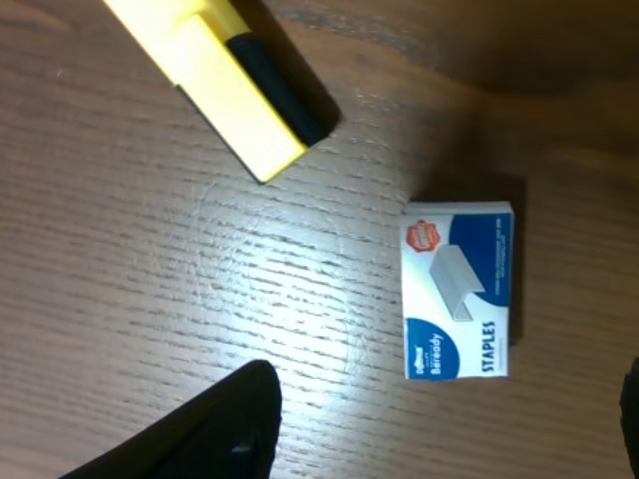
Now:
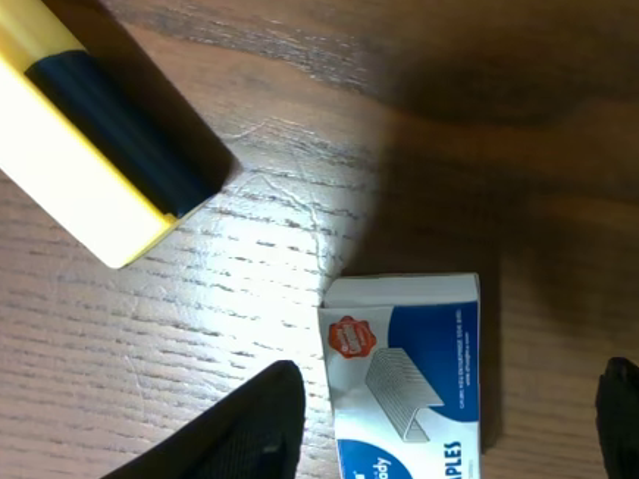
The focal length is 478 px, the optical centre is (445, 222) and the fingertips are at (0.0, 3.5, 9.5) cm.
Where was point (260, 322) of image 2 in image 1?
[345, 237]
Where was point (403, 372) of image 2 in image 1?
[457, 264]
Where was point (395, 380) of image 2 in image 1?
[451, 270]
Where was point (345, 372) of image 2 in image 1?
[416, 263]
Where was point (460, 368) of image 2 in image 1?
[497, 262]
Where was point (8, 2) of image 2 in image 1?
out of view
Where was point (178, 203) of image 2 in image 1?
[308, 137]
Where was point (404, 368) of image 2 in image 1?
[458, 260]
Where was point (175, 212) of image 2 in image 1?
[306, 142]
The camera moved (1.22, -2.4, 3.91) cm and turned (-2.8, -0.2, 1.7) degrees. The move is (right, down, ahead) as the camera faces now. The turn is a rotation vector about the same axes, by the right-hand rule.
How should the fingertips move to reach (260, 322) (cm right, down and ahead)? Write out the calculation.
In image 1: (345, 237)
Lens distortion: small
Corrected for the turn = (345, 237) rotated by (2.8, 0.2, -1.7) degrees = (347, 217)
Shift in y = 217 − 322 = -105 px
Pixels from centre = 217 − 222 = -5 px
Depth = (focal length × move down − pixels from centre × move ahead) ÷ shift = (478 × (-2.4) − (-5) × 3.91) ÷ (-105) = (-1147.2 − (-19.55)) ÷ (-105) = -1127.65 ÷ (-105) = 10.7 cm
Right of the camera = (x − centre x) × depth ÷ focal length = (260 − 445) × 10.7 ÷ 478 = -4.1 cm
Down from the camera = (y − centre y) × depth ÷ focal length = (322 − 222) × 10.7 ÷ 478 = 2.2 cm
Offset = (right, down, depth) − fingertips = (-4.1, 2.2, 10.7) − (0.0, 3.5, 9.5) = (-4.1, -1.3, 1.2) cm
Would the fingertips close on that exact spot? no
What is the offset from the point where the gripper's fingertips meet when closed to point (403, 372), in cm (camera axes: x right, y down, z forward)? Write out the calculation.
In image 1: (457, 264)
Lens distortion: small
Corrected for the turn = (457, 264) rotated by (2.8, 0.2, -1.7) degrees = (460, 240)
Shift in y = 240 − 372 = -132 px
Pixels from centre = 240 − 222 = 18 px
Depth = (focal length × move down − pixels from centre × move ahead) ÷ shift = (478 × (-2.4) − 18 × 3.91) ÷ (-132) = (-1147.2 − 70.38) ÷ (-132) = -1217.58 ÷ (-132) = 9.2 cm
Right of the camera = (x − centre x) × depth ÷ focal length = (403 − 445) × 9.2 ÷ 478 = -0.8 cm
Down from the camera = (y − centre y) × depth ÷ focal length = (372 − 222) × 9.2 ÷ 478 = 2.9 cm
Offset = (right, down, depth) − fingertips = (-0.8, 2.9, 9.2) − (0.0, 3.5, 9.5) = (-0.8, -0.6, -0.3) cm
Would the fingertips close on that exact spot? yes
